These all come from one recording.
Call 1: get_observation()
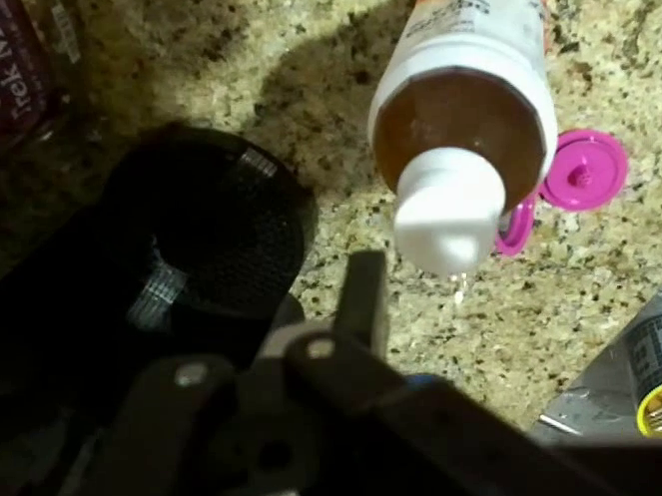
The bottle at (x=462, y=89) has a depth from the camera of 21.3cm.
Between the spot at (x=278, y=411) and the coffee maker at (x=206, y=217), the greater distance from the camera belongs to the coffee maker at (x=206, y=217).
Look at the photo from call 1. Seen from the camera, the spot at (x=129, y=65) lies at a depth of 43.4cm.
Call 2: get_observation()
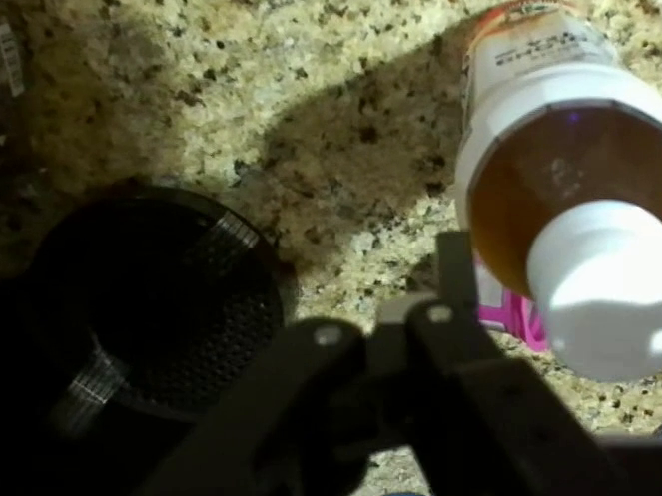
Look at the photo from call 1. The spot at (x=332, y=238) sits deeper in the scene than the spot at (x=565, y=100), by 8.9cm.
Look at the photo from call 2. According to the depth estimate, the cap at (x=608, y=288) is 13.5cm from the camera.
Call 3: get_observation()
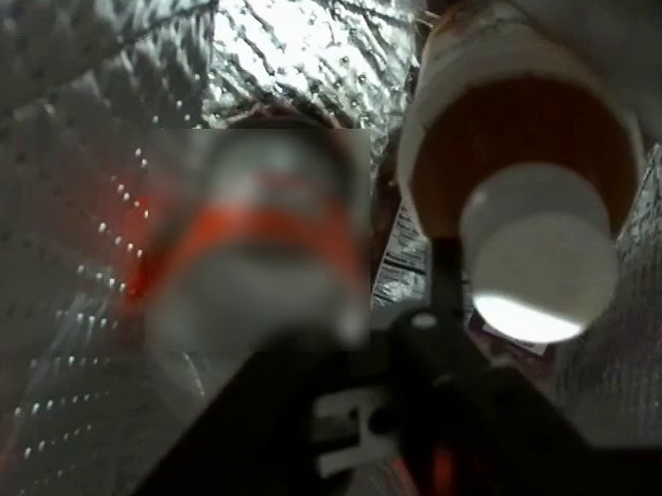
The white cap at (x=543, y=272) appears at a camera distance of 14.9cm.
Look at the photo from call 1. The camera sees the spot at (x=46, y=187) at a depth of 49.9cm.
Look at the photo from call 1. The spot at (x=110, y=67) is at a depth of 43.7cm.
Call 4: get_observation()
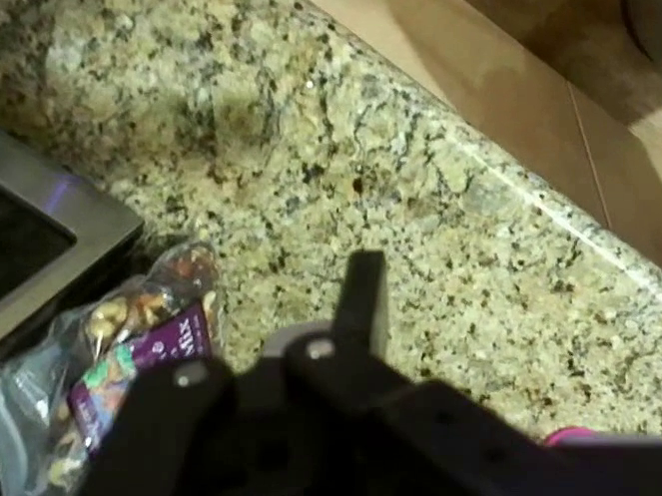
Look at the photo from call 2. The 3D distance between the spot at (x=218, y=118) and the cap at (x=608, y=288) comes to 25.2cm.
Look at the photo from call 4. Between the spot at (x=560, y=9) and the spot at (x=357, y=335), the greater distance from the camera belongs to the spot at (x=560, y=9).
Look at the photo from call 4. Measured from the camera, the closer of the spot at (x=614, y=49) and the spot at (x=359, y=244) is the spot at (x=359, y=244).
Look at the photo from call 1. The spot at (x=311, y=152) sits 43.8cm from the camera.
